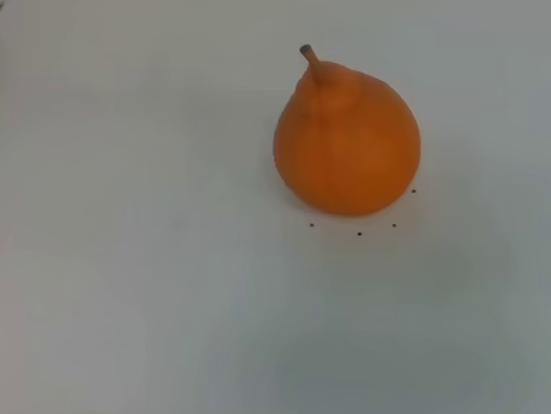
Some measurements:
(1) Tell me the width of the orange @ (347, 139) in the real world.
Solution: 80 millimetres
